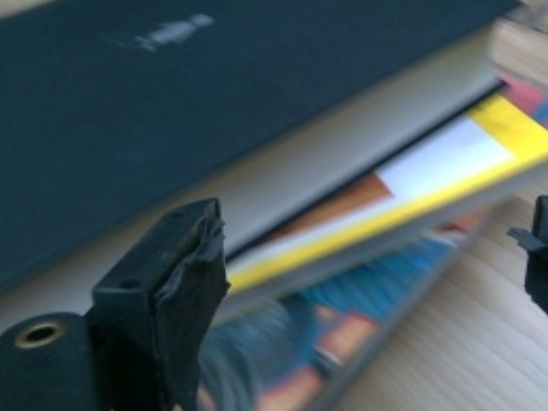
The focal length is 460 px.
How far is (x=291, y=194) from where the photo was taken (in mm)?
161

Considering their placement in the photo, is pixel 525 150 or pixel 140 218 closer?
pixel 140 218

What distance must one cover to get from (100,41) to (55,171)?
0.067 meters

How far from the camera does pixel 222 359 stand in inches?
5.92

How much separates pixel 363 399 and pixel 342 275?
0.059 m

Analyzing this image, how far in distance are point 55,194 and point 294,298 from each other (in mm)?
80

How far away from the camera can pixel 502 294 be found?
0.644 ft

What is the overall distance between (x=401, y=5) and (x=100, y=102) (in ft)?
0.392

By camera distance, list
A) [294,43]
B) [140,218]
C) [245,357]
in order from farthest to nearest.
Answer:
[294,43]
[245,357]
[140,218]

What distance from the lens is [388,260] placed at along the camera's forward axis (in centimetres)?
15.9

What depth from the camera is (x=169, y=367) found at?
0.072 metres

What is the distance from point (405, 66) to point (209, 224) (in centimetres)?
10.0

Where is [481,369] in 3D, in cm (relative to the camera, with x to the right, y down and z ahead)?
(8.5, 6.8, 17.9)

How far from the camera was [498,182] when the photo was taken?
0.157 m

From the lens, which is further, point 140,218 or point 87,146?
point 87,146

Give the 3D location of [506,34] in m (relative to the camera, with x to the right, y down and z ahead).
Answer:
(0.169, -0.125, 0.309)

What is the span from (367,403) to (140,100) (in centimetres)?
14.3

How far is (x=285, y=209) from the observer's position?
16.2cm

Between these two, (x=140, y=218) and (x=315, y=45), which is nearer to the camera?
(x=140, y=218)

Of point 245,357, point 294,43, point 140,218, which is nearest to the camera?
point 140,218

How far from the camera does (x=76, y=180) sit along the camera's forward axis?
0.479 ft

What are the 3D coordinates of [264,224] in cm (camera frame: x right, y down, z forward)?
(-0.3, 0.6, 16.0)

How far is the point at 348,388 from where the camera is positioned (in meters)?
0.184
